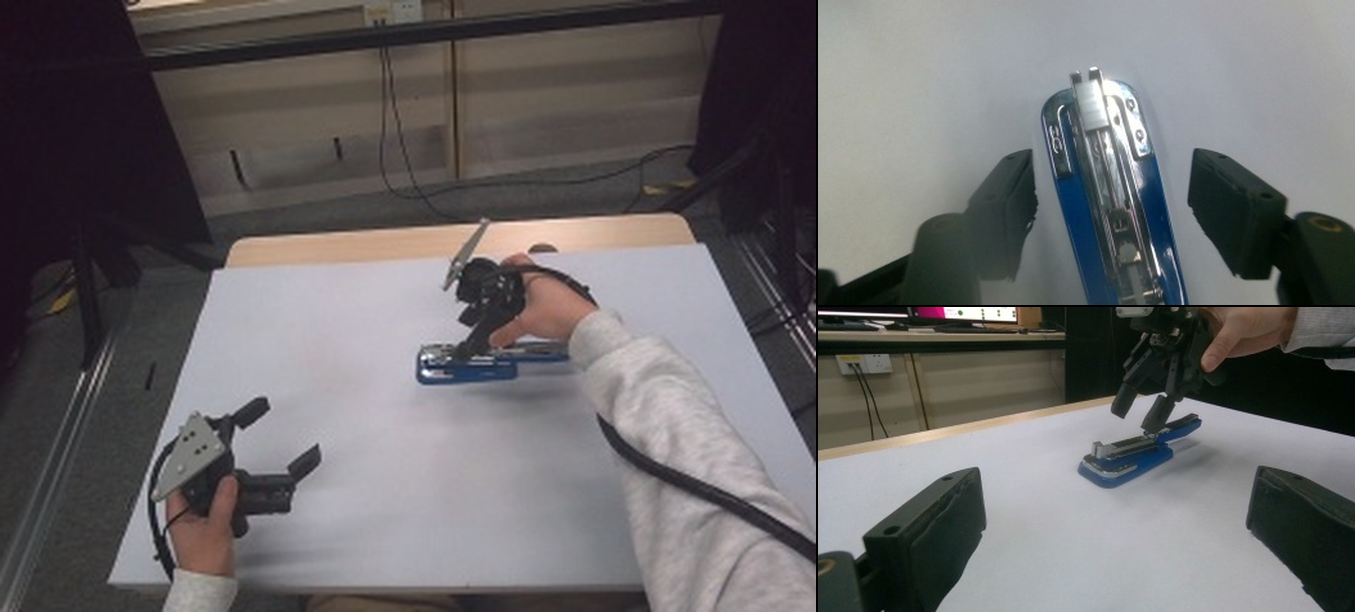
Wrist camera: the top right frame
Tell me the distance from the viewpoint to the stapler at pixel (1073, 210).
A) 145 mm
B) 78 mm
A
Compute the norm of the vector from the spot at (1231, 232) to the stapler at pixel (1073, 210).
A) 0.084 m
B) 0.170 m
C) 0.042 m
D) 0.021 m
A
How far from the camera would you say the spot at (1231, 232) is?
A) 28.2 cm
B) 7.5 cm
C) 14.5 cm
B
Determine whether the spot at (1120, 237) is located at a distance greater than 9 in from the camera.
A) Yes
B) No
B
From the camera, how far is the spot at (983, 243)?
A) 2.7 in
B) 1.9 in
A
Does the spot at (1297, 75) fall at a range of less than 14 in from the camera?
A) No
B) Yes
B
